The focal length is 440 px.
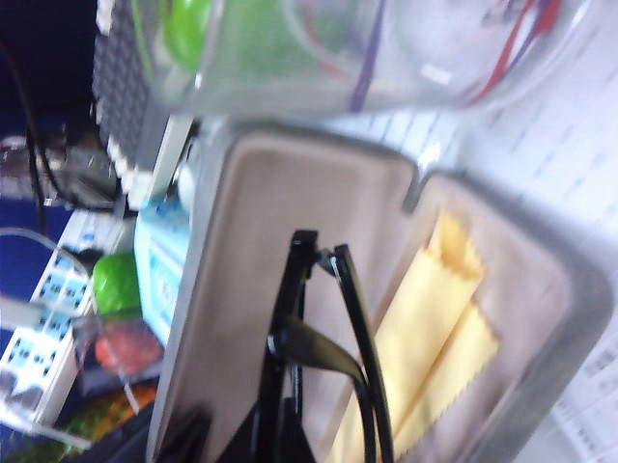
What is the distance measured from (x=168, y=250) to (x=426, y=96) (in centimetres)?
27.4

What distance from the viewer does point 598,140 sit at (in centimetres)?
10.7

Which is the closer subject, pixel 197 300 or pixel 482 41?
pixel 482 41

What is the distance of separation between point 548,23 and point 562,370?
88 millimetres

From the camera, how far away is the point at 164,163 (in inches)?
14.53

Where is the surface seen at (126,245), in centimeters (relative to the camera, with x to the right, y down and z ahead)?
(-24.6, 2.0, 57.5)

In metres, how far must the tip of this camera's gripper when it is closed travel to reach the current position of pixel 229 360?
0.065

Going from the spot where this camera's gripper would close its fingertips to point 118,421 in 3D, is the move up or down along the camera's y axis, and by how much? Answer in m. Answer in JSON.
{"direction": "down", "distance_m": 0.190}

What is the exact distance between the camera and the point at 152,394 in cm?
56.1

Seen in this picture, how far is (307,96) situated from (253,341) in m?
0.097

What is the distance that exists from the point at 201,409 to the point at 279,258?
0.070m

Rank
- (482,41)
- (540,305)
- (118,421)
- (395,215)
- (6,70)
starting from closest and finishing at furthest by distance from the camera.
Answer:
(482,41), (540,305), (395,215), (6,70), (118,421)

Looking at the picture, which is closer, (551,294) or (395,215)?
(551,294)

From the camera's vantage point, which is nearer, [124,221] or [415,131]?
[415,131]

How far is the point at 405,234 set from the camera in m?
0.147

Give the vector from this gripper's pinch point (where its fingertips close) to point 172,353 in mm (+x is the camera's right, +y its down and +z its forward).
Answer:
(-35, 1, 41)

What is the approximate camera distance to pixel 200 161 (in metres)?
0.347

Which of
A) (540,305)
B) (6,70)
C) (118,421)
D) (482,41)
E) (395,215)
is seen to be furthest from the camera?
(118,421)

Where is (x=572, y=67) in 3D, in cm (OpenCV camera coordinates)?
(6.3, -4.0, 10.8)

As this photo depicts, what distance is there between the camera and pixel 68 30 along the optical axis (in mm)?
414

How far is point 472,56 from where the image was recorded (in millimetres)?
95

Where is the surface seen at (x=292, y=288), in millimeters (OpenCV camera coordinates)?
(-5, 13, 95)

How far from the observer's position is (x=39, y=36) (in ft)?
1.319

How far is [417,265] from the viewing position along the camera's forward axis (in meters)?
0.141

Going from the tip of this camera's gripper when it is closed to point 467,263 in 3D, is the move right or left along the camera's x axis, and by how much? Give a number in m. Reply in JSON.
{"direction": "right", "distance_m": 0.054}

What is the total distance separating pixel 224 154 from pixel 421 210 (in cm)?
7.2
